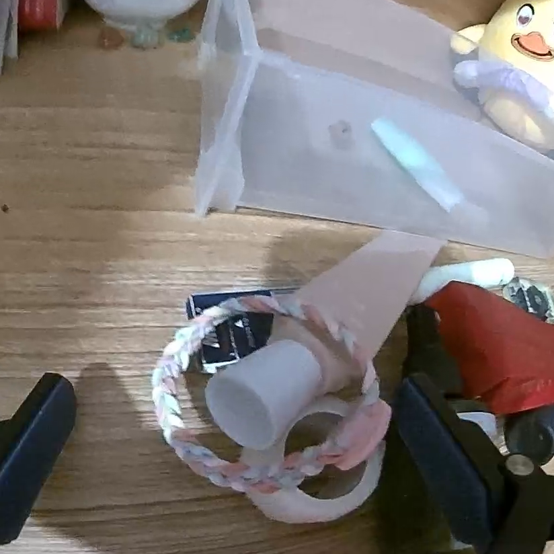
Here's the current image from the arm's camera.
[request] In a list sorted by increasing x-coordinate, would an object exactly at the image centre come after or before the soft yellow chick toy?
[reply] before
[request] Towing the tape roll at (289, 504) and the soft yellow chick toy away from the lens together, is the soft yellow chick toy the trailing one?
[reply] no
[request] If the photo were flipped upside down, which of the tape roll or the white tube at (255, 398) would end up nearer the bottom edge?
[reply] the white tube
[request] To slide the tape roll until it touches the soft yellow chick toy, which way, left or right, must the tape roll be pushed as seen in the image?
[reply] right
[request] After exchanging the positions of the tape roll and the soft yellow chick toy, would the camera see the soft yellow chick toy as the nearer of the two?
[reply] yes
